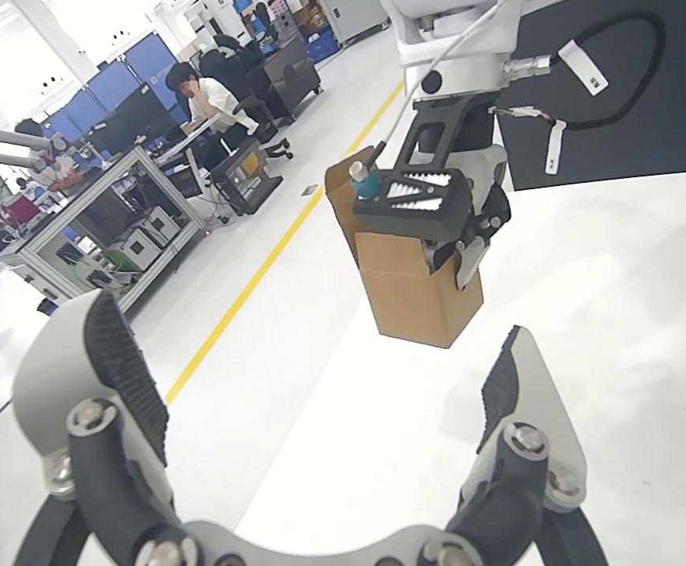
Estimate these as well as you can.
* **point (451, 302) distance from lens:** 37 centimeters
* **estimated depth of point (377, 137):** 299 centimeters
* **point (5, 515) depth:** 193 centimeters
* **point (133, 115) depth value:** 289 centimeters
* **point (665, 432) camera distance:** 40 centimeters
